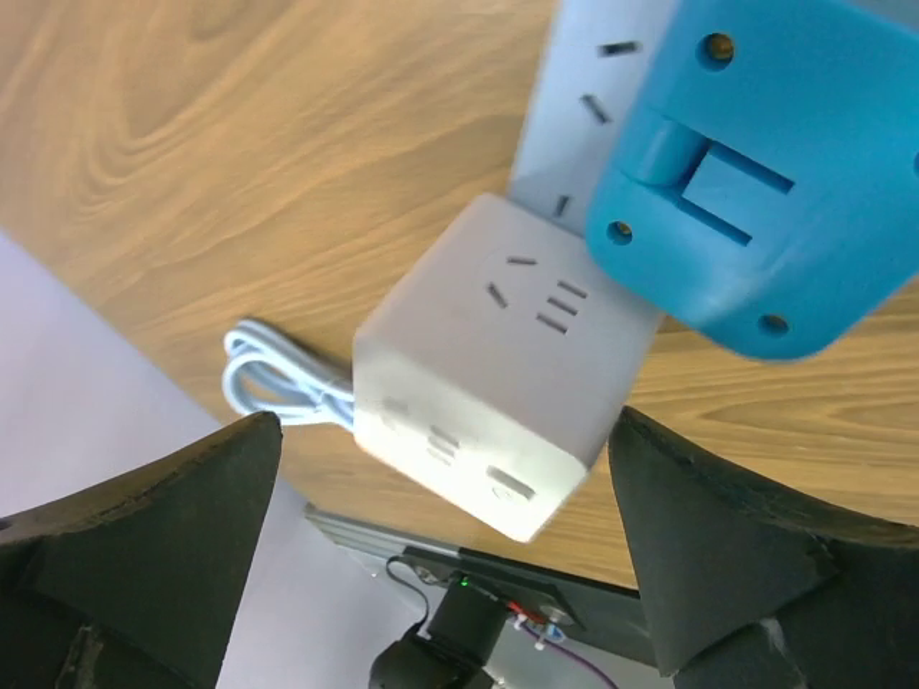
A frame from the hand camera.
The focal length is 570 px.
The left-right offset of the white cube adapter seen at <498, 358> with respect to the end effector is 1.3 cm to the right.
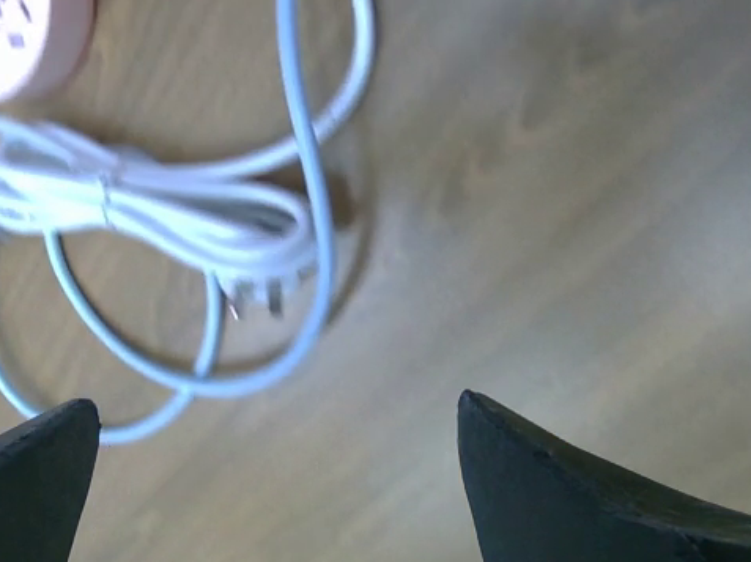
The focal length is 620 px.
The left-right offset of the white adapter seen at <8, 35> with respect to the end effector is 11.7 cm to the left.
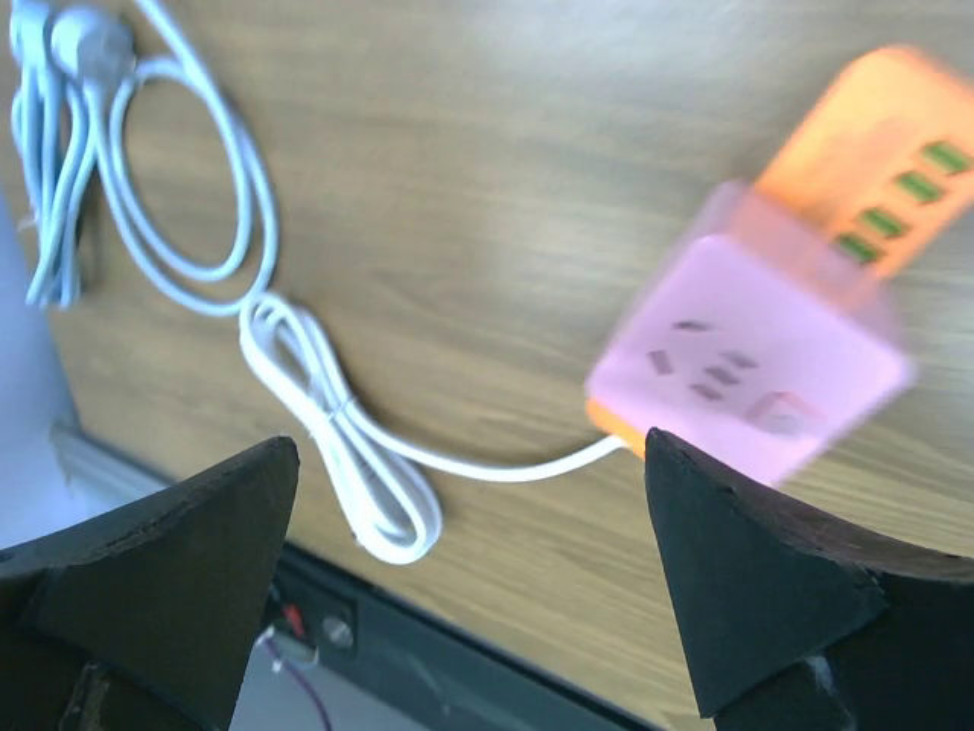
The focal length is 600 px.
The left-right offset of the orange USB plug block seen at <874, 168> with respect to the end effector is 11.4 cm to the right.
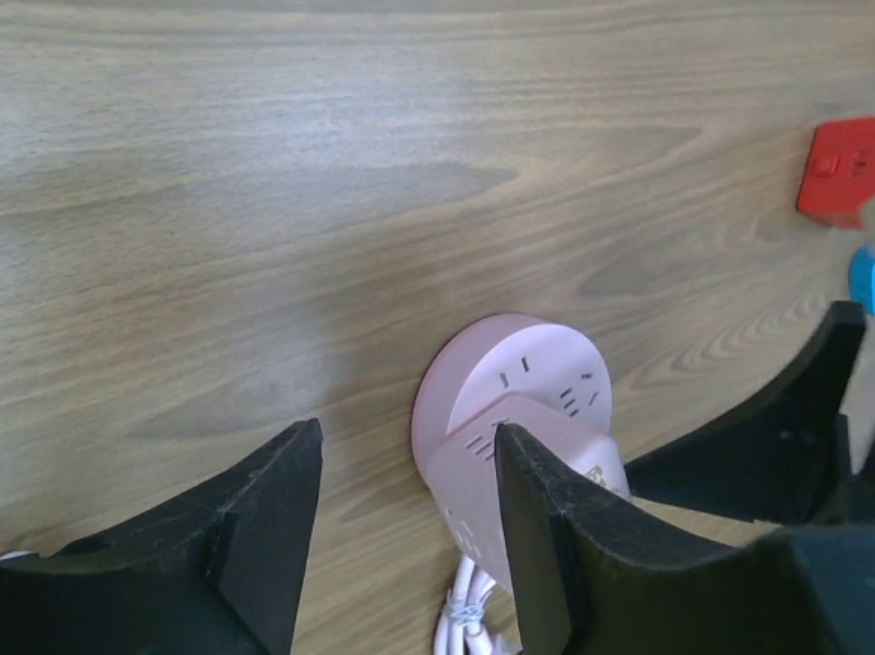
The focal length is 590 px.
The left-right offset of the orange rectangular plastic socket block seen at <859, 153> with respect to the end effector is 27.5 cm to the right.
